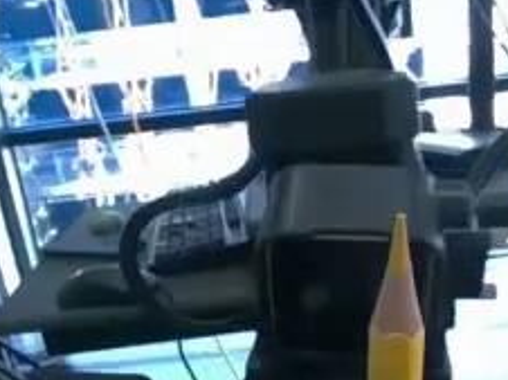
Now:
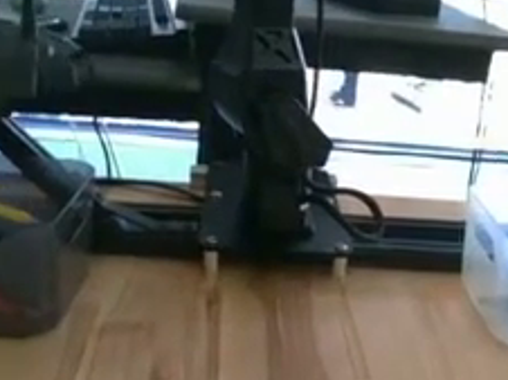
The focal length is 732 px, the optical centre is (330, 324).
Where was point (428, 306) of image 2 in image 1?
out of view
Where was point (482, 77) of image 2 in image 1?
out of view
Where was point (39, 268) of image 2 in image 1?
out of view
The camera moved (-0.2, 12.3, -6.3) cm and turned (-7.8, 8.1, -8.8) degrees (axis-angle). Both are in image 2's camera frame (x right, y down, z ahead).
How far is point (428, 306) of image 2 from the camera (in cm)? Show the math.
Same point in image 1: out of view, so can't triangulate
Depth by eye ≈ 58.5 cm
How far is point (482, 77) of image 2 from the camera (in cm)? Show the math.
Same point in image 1: out of view, so can't triangulate
Depth by eye ≈ 100.4 cm
